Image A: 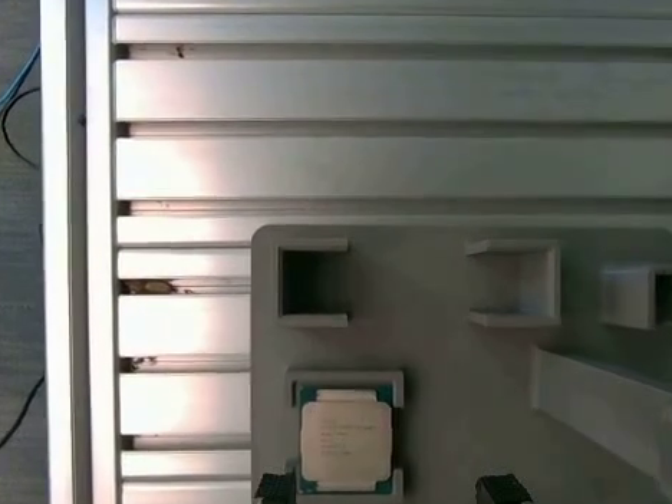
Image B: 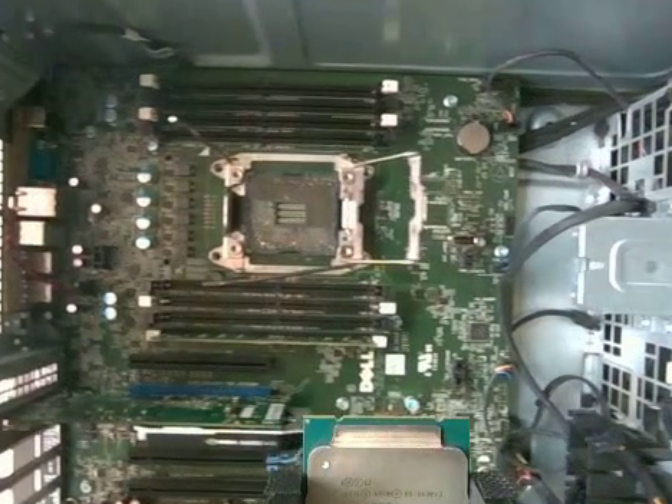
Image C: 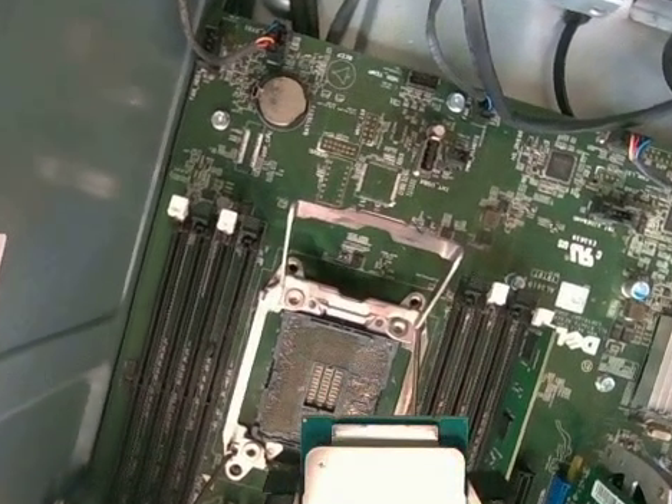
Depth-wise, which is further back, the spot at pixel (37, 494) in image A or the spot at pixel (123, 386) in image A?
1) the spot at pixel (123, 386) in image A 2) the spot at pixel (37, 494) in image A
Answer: 2)
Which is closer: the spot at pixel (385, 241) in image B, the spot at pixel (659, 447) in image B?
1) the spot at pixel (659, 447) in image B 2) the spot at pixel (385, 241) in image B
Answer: 1)
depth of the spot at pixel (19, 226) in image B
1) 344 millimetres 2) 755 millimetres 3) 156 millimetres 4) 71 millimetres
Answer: 1)
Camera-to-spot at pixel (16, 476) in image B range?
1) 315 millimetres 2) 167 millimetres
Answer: 1)
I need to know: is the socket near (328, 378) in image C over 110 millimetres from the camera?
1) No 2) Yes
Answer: 2)
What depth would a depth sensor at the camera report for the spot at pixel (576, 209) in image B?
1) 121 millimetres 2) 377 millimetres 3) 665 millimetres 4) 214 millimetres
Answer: 2)
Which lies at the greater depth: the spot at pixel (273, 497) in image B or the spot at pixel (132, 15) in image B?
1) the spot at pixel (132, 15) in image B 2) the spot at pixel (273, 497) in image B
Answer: 1)
